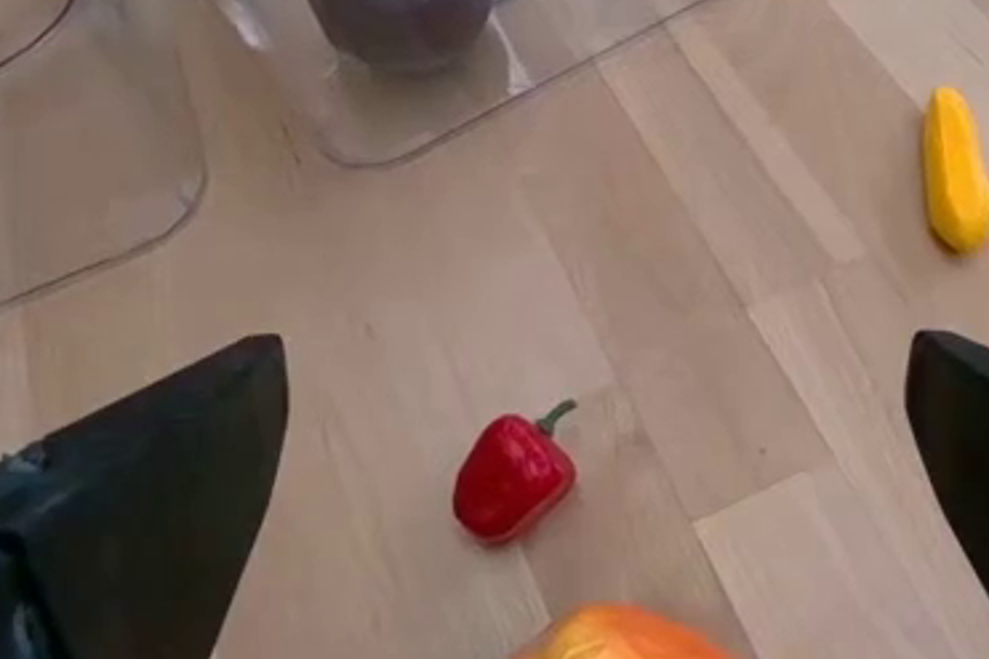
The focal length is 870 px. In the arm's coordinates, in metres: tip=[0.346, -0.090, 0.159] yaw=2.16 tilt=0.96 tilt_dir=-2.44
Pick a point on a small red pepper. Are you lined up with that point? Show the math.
Small red pepper: at (518, 470)
Where the gripper would land if it went straight down: (634, 614)
Error right in the picture ≈ -0.029 m
Error up in the picture ≈ 0.034 m
Picture right, in the arm's axes = (cos(yaw), sin(yaw)) = (cos(2.16), sin(2.16)) = (-0.556, 0.831)
Picture up, in the arm's axes = (-sin(yaw), cos(yaw)) = (-0.831, -0.556)
Move = error right × picture right + error up × picture up = -0.029 × (-0.556, 0.831) + 0.034 × (-0.831, -0.556) = (-0.012, -0.043) m
Target = tip + move = (0.346, -0.090) + (-0.012, -0.043) = (0.334, -0.133) m
Length of the move = √((-0.012)² + (-0.043)²) = 0.045 m
Lined up (within 0.02 m)? 0.045 ≥ 0.02, so no
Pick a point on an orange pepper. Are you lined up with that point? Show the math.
Orange pepper: at (617, 657)
Where the gripper would land if it went straight down: (634, 614)
Error right in the picture ≈ -0.003 m
Error up in the picture ≈ -0.019 m
Picture right, in the arm's axes = (cos(yaw), sin(yaw)) = (cos(2.16), sin(2.16)) = (-0.556, 0.831)
Picture up, in the arm's axes = (-sin(yaw), cos(yaw)) = (-0.831, -0.556)
Move = error right × picture right + error up × picture up = -0.003 × (-0.556, 0.831) + (-0.019) × (-0.831, -0.556) = (0.017, 0.008) m
Target = tip + move = (0.346, -0.090) + (0.017, 0.008) = (0.363, -0.082) m
Length of the move = √(0.017² + 0.008²) = 0.019 m
Lined up (within 0.02 m)? 0.019 < 0.02, so yes
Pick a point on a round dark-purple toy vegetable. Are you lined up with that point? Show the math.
Round dark-purple toy vegetable: at (403, 25)
Where the gripper would land if it went straight down: (634, 614)
Error right in the picture ≈ -0.062 m
Error up in the picture ≈ 0.174 m
Picture right, in the arm's axes = (cos(yaw), sin(yaw)) = (cos(2.16), sin(2.16)) = (-0.556, 0.831)
Picture up, in the arm's axes = (-sin(yaw), cos(yaw)) = (-0.831, -0.556)
Move = error right × picture right + error up × picture up = -0.062 × (-0.556, 0.831) + 0.174 × (-0.831, -0.556) = (-0.110, -0.148) m
Target = tip + move = (0.346, -0.090) + (-0.110, -0.148) = (0.236, -0.238) m
Length of the move = √((-0.110)² + (-0.148)²) = 0.184 m
Lined up (within 0.02 m)? 0.184 ≥ 0.02, so no
